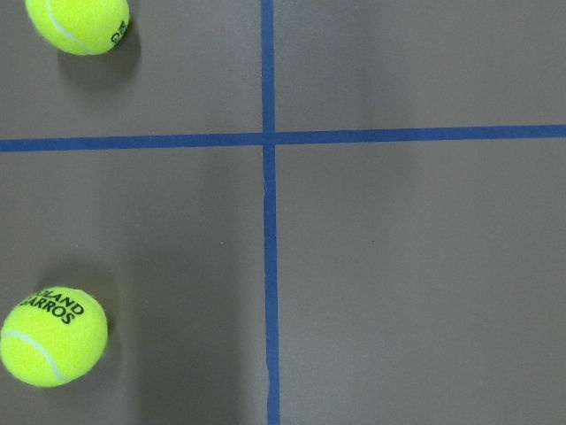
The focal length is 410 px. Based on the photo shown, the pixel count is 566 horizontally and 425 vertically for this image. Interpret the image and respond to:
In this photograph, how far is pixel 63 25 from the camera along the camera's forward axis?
278mm

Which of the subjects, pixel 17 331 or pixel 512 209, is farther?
pixel 512 209

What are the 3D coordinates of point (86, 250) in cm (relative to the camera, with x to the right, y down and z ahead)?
(-16.0, 3.2, 33.1)

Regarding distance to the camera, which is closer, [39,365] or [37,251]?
[39,365]

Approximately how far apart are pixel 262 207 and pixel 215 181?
0.143 ft

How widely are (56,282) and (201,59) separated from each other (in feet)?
0.708

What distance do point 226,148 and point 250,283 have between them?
111 millimetres

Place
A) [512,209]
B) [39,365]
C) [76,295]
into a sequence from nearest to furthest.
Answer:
[39,365]
[76,295]
[512,209]

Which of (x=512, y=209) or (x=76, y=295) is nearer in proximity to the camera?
(x=76, y=295)

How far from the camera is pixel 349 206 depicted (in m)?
0.327

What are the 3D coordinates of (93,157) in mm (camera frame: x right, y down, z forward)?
(-155, -44, 332)

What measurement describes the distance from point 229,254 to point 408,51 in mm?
217

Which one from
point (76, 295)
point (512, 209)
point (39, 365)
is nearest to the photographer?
point (39, 365)

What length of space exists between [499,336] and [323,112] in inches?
8.95

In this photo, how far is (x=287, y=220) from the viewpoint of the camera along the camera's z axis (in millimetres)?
328

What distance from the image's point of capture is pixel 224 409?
328mm

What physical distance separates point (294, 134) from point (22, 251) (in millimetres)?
242

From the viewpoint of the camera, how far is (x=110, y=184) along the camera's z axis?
13.05 inches

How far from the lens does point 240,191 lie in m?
0.329

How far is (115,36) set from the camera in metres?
0.302

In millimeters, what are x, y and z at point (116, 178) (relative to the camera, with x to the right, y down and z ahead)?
(-136, -26, 331)

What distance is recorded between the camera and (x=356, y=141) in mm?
327

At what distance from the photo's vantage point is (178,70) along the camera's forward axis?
0.331 meters
